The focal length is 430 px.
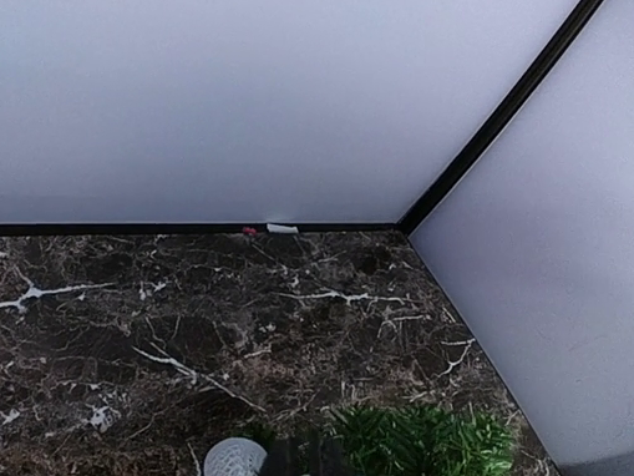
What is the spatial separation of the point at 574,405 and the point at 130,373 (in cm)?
80.9

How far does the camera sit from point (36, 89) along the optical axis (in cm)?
35.6

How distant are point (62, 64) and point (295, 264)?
45.6cm

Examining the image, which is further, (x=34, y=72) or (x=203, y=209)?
(x=203, y=209)

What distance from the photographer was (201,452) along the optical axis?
0.397m

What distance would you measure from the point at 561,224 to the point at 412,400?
0.457 m

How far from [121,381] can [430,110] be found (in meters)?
0.647

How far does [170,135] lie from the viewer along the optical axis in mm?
501

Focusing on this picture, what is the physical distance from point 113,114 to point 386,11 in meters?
0.369

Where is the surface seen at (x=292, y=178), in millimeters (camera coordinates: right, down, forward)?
(-40, -96, 690)

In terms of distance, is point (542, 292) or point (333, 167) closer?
point (333, 167)

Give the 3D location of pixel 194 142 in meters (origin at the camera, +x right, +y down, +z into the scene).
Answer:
(-0.158, -0.124, 0.532)

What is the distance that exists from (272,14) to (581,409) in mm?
878

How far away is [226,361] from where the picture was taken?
493mm

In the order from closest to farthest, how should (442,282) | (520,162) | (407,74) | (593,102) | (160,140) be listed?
1. (160,140)
2. (407,74)
3. (593,102)
4. (520,162)
5. (442,282)

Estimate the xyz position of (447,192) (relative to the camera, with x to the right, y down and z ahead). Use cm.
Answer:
(30.1, -10.3, 94.8)

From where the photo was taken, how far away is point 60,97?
38.1cm

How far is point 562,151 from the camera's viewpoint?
746 mm

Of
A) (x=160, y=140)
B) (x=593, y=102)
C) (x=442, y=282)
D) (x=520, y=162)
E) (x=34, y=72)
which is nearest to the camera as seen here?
(x=34, y=72)

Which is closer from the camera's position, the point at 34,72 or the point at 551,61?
the point at 34,72

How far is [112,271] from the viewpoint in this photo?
490 millimetres

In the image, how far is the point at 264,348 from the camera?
540 millimetres

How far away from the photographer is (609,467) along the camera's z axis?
25.25 inches
